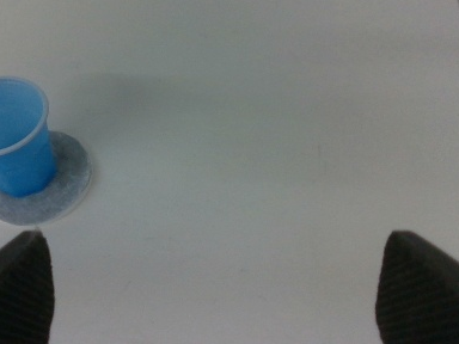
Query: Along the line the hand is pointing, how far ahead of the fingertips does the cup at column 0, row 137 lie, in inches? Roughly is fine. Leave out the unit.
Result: 11
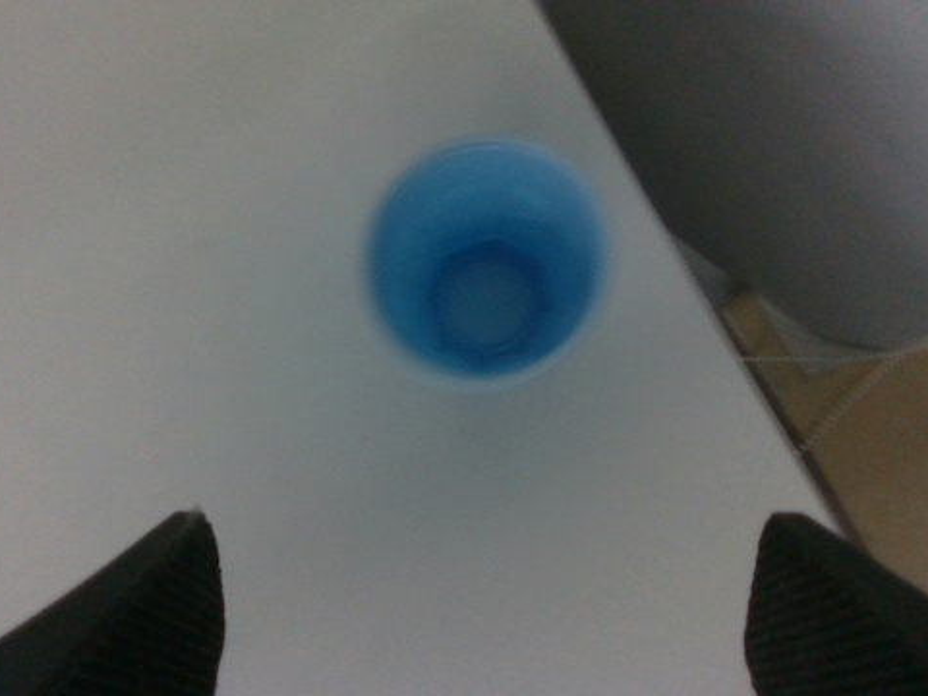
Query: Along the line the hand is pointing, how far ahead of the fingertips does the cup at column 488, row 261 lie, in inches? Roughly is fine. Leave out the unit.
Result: 8
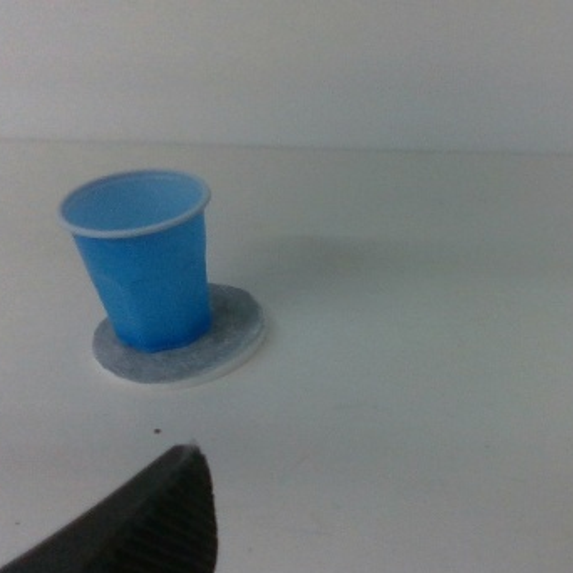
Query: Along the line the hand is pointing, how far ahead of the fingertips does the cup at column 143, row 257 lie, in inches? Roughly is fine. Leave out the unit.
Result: 9
